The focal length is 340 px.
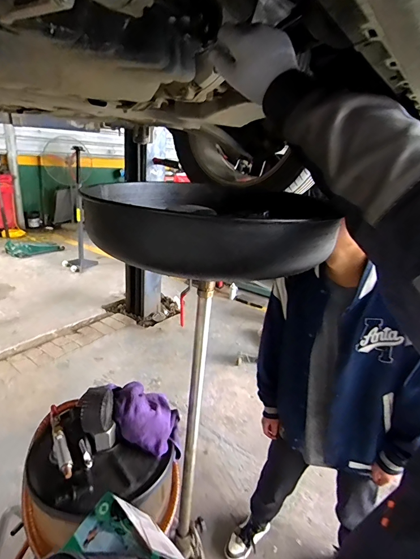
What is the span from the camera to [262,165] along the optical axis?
1453 mm

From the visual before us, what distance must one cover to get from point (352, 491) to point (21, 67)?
5.003 ft

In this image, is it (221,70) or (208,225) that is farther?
(221,70)

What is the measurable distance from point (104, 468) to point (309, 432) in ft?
2.315

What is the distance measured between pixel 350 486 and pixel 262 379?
1.708ft

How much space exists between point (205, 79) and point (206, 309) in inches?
16.27

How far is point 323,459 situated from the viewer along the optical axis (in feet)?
3.496

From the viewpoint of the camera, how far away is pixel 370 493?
3.846 ft

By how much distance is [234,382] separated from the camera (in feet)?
8.607

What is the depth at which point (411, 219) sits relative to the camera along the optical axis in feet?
1.135

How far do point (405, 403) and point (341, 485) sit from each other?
0.576 m

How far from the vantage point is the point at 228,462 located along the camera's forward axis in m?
1.904

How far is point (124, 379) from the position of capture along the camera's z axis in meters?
2.254

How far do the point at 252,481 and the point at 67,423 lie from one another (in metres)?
1.524

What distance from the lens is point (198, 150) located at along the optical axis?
4.606ft

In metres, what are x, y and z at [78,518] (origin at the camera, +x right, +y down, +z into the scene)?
(-0.200, 0.365, 0.512)

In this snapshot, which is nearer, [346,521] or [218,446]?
[346,521]

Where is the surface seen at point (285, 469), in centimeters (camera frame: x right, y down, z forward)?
(27.5, 69.2, 122.1)

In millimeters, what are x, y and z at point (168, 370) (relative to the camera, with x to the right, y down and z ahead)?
(-341, 747, 2754)

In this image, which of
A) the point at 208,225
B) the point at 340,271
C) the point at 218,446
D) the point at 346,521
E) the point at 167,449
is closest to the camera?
the point at 208,225

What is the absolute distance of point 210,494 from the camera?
1679 millimetres

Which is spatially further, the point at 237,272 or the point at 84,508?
the point at 84,508

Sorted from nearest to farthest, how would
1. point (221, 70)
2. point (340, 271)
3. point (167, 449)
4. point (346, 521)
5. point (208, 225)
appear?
1. point (208, 225)
2. point (221, 70)
3. point (167, 449)
4. point (340, 271)
5. point (346, 521)
